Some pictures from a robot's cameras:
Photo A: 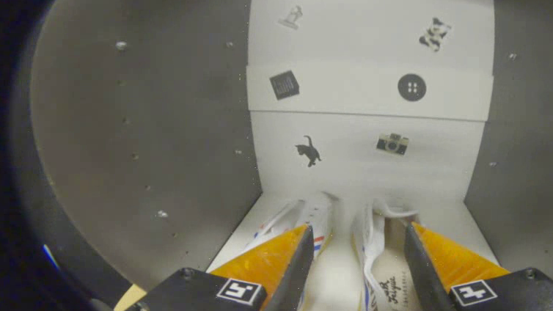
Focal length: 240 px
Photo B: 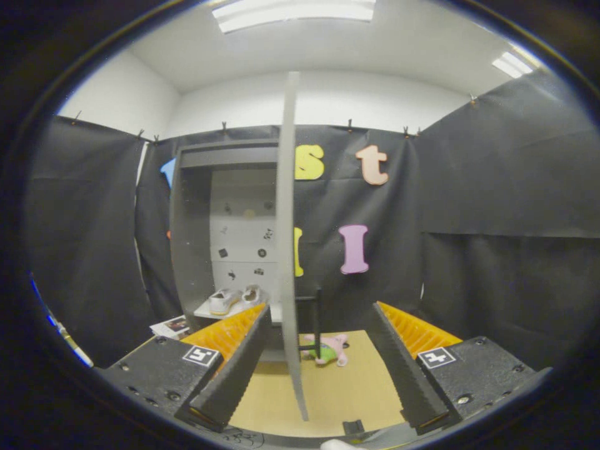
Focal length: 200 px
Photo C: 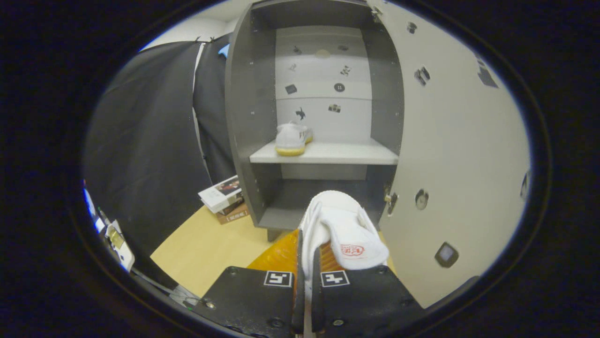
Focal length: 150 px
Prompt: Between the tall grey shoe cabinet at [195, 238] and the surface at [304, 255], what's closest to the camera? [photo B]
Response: The tall grey shoe cabinet at [195, 238], it seems.

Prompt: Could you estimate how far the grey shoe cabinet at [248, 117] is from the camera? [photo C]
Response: Close to 0.34 m.

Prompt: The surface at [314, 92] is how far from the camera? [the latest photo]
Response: 0.46 m from the camera.

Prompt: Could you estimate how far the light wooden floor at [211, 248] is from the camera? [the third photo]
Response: Looks like 0.39 m.

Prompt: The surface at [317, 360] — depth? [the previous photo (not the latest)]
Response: The depth is 0.62 m.

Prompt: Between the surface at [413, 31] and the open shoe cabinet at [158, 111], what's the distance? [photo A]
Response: About 0.30 m.

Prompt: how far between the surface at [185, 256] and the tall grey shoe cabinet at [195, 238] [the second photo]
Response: Close to 0.10 m.

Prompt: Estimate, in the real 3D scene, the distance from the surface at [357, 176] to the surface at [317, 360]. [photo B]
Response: It comes to 1.08 m.

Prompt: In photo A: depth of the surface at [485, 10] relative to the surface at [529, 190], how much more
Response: Around 0.02 m deeper.

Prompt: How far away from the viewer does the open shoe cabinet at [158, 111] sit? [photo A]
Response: It's about 0.20 m away.

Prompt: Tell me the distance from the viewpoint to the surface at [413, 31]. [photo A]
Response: It's 0.21 m away.

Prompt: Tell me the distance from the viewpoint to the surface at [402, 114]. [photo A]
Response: 0.26 m, roughly.

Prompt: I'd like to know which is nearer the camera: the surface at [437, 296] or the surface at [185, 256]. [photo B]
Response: That would be the surface at [185, 256].

